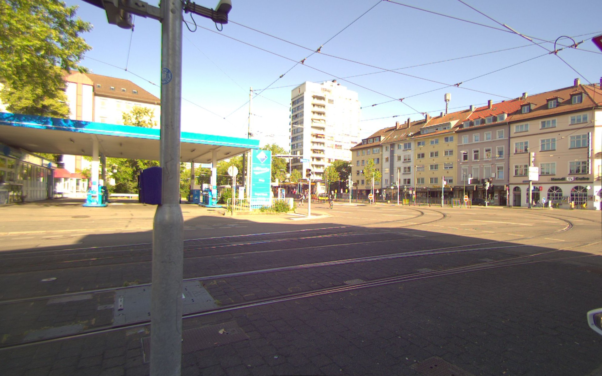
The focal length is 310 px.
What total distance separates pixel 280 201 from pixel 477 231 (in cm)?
1162

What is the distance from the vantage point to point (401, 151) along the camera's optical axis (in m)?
75.6

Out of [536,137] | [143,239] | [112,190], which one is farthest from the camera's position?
[536,137]

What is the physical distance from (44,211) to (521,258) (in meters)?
19.8

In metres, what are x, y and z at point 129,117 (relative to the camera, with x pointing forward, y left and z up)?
(51.02, 28.63, 11.58)

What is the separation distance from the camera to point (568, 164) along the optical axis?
47.6 meters

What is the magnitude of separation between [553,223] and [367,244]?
472 inches

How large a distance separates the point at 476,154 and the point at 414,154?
14.8 meters

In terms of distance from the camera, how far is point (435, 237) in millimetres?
9293

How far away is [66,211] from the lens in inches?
631

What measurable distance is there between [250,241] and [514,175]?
5964cm

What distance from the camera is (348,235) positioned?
9461mm

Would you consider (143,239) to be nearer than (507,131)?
Yes

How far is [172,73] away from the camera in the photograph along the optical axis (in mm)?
1657

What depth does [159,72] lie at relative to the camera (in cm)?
152

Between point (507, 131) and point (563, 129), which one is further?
point (507, 131)

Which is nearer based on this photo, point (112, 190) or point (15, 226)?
point (15, 226)

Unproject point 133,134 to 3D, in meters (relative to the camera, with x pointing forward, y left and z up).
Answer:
(19.90, 10.95, 3.46)

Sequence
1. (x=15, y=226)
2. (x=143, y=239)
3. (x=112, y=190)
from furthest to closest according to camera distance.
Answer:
(x=112, y=190)
(x=15, y=226)
(x=143, y=239)

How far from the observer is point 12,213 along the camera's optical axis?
1456 centimetres

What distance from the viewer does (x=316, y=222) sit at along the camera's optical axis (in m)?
13.4

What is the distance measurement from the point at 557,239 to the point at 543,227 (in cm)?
435

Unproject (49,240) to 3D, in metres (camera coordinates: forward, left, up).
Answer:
(8.21, 6.74, -1.28)
